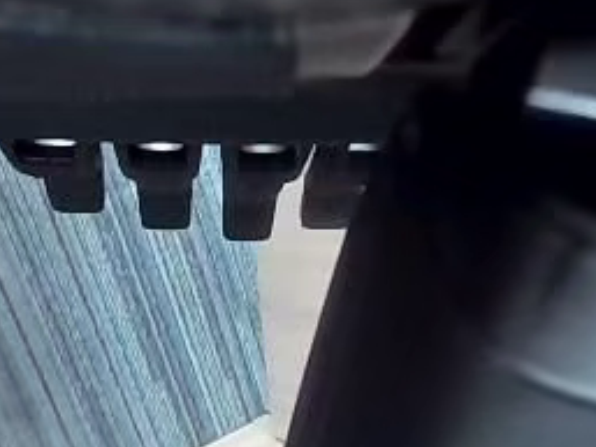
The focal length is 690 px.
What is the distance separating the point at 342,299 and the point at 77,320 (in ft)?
1.95

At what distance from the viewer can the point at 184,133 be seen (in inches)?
3.65

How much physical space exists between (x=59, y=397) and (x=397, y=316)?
622 mm

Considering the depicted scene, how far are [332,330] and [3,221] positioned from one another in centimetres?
57.2

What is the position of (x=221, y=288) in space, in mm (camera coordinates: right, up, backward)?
(-78, -66, -691)

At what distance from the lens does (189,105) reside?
3.10 inches

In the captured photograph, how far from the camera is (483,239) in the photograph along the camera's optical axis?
49 mm

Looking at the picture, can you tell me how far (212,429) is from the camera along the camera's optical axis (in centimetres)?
69.7

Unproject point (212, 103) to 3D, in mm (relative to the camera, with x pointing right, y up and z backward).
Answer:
(-10, 13, -77)

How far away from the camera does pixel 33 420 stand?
0.60 meters

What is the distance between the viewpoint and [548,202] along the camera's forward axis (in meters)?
0.05

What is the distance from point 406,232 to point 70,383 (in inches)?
24.45

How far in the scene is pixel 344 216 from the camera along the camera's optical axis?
0.14 meters

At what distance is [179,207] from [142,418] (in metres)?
0.57

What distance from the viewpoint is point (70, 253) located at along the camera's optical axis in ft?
2.00

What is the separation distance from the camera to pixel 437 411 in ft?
0.16

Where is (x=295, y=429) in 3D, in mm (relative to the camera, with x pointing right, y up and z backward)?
(0, -22, -74)
